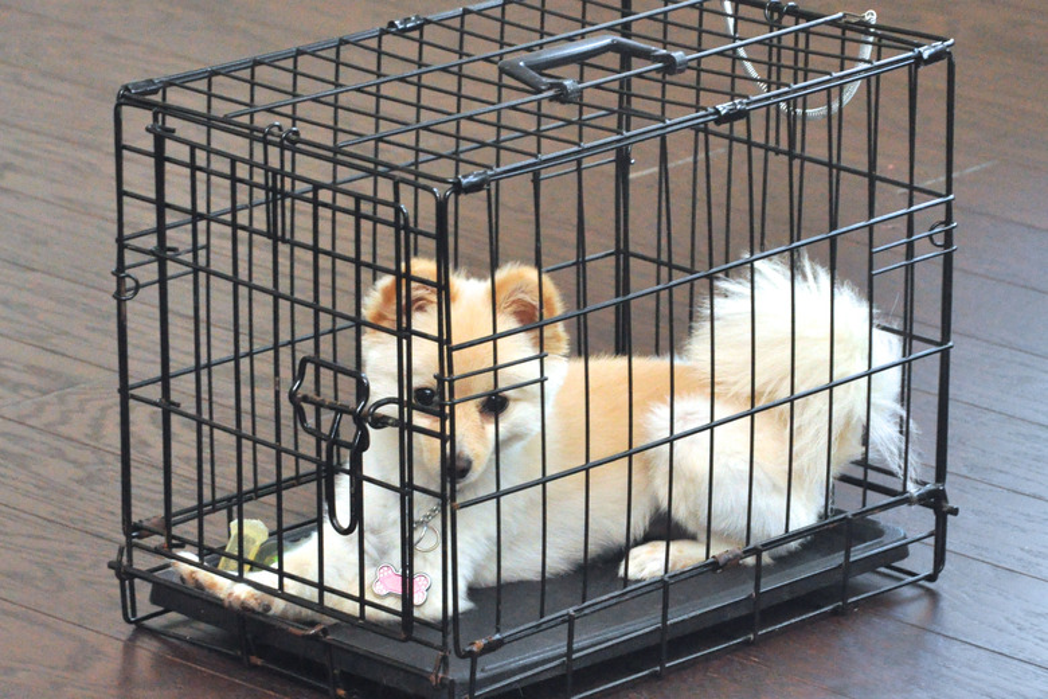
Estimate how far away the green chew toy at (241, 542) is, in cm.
322.2
